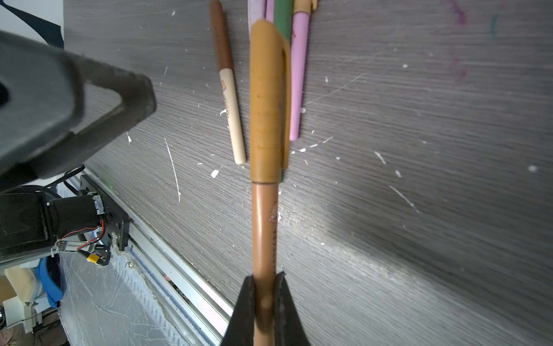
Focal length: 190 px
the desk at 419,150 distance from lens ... 0.112 meters
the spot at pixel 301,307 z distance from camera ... 0.161 meters
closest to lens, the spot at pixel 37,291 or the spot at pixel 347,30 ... The spot at pixel 347,30
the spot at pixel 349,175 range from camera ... 0.133 meters
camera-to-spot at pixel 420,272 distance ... 0.116 meters
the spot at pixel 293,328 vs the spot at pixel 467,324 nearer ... The spot at pixel 293,328
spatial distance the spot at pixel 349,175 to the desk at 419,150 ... 0.040 meters
